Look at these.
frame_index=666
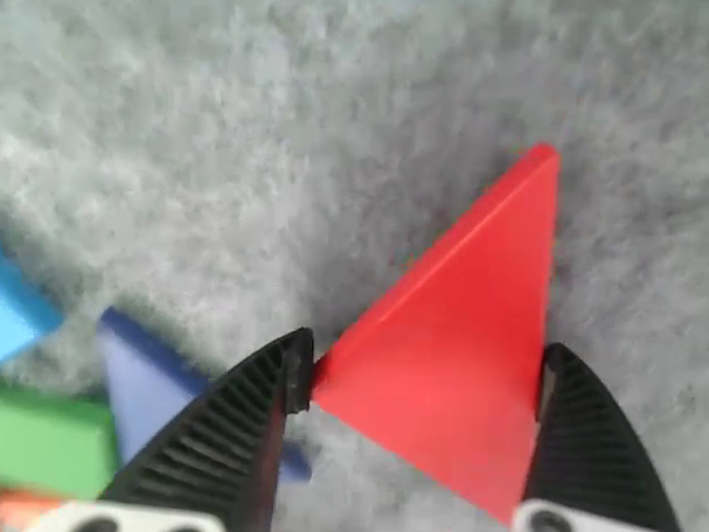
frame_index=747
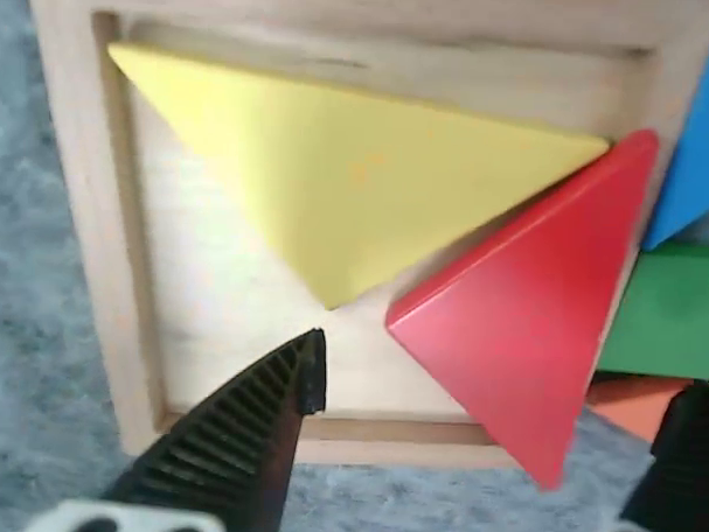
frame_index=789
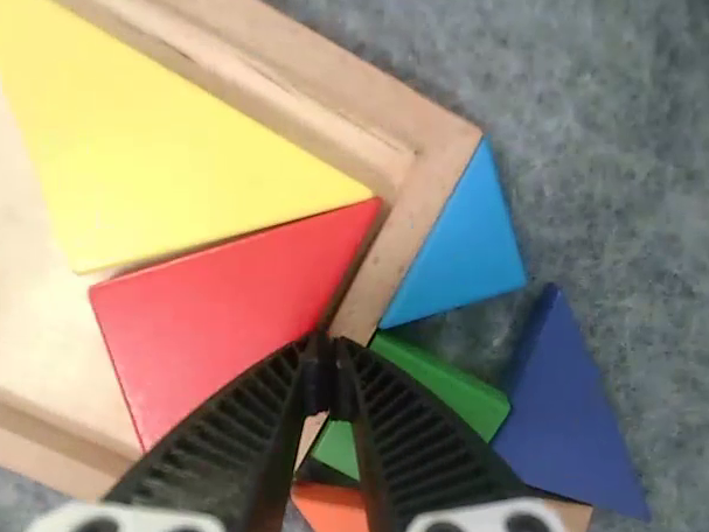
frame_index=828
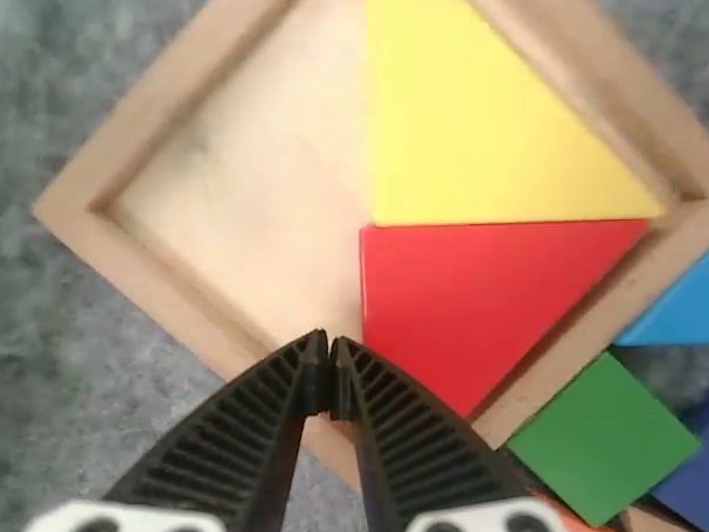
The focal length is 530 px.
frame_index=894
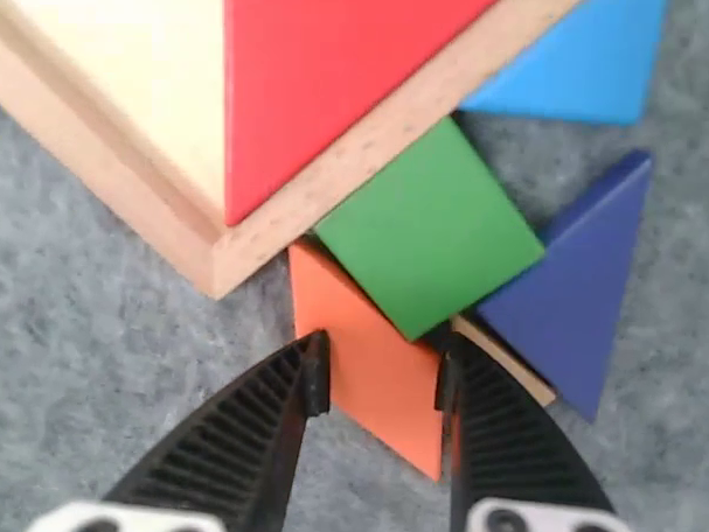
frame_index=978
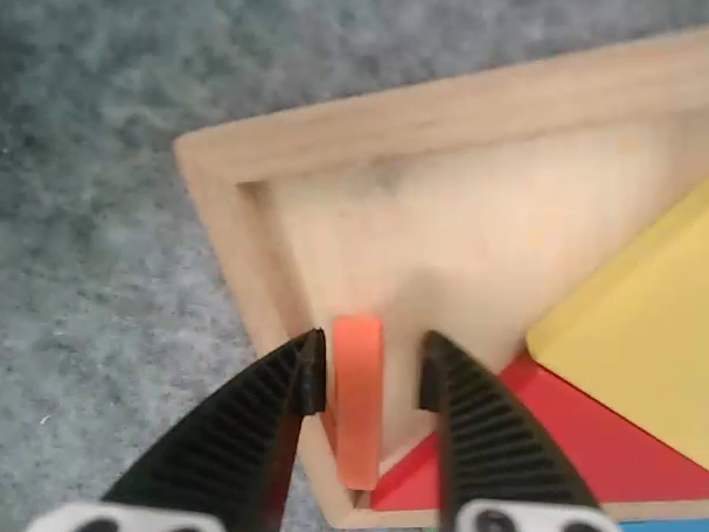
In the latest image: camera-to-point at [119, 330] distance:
14.1 centimetres
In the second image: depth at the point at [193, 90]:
10.6 centimetres
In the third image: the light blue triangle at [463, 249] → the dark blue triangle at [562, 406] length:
4.7 centimetres
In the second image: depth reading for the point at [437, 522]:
18.4 centimetres
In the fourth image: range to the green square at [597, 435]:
13.9 centimetres
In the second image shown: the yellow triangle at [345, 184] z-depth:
11.5 centimetres
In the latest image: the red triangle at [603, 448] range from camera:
13.6 centimetres
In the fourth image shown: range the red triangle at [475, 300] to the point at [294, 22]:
8.0 centimetres
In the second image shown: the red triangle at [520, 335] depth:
12.6 centimetres
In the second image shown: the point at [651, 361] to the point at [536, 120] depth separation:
2.4 centimetres
